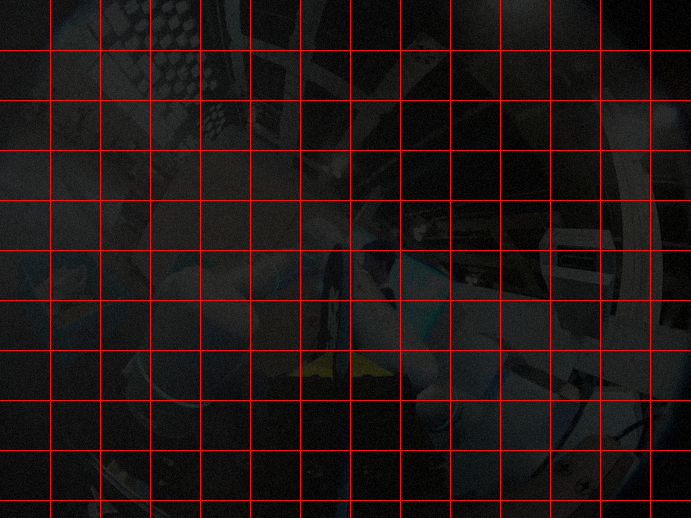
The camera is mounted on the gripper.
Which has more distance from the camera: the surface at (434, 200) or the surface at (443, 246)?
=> the surface at (443, 246)
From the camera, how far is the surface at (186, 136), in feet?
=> about 17.9 ft
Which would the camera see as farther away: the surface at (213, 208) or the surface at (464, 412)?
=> the surface at (213, 208)
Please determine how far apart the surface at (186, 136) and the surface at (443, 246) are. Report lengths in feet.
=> about 31.6 ft
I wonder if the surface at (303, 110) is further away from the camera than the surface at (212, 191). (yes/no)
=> yes
